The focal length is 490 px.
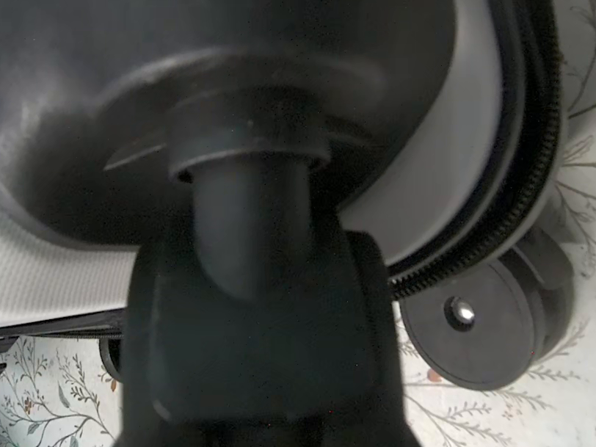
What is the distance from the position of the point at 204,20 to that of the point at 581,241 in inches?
8.28

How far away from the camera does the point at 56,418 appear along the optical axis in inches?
19.44

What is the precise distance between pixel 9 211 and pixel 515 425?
0.232m

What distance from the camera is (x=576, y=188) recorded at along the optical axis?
21.7 centimetres

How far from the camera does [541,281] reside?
7.92 inches

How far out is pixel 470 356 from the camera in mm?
210

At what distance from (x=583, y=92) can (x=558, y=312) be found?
87 mm

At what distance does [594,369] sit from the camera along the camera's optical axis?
0.220 metres

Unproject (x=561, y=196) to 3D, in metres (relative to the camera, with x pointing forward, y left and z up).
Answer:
(0.221, -0.113, 0.013)

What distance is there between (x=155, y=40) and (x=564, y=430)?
0.781 ft

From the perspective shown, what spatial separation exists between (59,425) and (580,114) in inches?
19.59

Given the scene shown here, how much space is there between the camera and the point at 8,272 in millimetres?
94

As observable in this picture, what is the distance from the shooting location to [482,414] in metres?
0.249

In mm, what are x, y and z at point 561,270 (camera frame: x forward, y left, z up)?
(214, -107, -16)

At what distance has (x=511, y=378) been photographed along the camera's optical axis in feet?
0.665

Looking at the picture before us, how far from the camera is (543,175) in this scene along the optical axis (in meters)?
0.105

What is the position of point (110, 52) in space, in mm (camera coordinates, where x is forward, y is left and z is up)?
(58, 23, 20)
